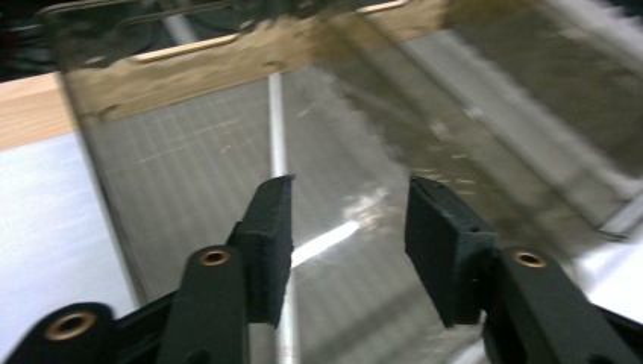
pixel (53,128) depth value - 9.5 inches
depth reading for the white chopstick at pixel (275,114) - 10.3 inches
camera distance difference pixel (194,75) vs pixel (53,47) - 3.0 inches
